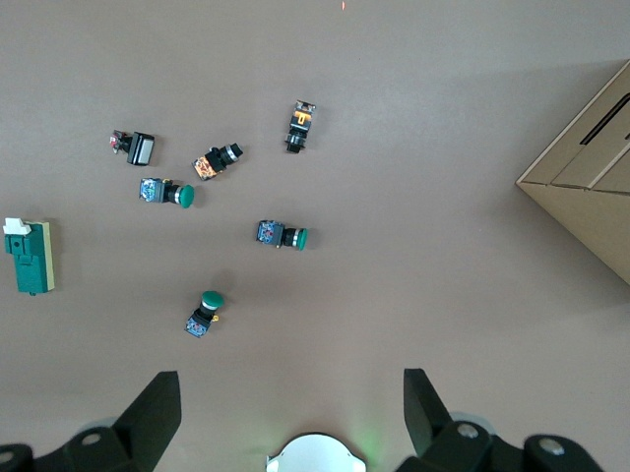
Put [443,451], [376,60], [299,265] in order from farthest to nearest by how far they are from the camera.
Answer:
[299,265], [376,60], [443,451]

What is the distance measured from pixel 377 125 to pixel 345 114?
54 mm

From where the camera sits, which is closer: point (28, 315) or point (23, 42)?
point (23, 42)

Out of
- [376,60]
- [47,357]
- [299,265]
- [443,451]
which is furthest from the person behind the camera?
[47,357]

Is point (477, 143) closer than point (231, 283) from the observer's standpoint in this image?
Yes

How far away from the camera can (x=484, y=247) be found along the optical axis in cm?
63.7

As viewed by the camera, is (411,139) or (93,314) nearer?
(411,139)

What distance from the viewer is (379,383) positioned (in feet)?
2.274

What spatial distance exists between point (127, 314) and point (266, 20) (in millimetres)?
548

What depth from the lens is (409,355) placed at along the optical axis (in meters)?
0.680

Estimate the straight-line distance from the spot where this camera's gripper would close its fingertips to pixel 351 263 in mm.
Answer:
490

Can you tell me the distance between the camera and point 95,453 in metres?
0.097

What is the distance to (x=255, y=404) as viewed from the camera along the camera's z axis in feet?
2.327

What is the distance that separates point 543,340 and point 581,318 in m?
0.074

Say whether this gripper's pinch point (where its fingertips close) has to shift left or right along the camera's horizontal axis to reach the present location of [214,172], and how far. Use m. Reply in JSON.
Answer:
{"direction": "left", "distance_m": 0.151}

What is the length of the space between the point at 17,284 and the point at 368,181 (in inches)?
25.46

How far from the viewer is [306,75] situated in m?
0.589

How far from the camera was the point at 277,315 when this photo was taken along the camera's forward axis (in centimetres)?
67.2

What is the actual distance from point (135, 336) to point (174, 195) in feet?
0.925

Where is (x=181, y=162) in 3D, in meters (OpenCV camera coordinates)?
(-0.222, -0.123, 0.622)

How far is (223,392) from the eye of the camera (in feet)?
2.317

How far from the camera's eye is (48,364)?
705 mm

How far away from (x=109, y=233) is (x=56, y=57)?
287 mm

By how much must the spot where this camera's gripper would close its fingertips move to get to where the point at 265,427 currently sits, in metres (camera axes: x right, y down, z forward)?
(-0.088, 0.301, 0.555)

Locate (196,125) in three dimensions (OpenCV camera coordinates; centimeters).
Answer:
(-19.4, -18.0, 60.9)

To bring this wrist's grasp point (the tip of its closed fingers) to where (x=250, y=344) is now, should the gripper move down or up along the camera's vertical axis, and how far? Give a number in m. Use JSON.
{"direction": "down", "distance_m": 0.133}

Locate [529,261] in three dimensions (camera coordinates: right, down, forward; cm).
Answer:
(35.8, 4.0, 63.9)
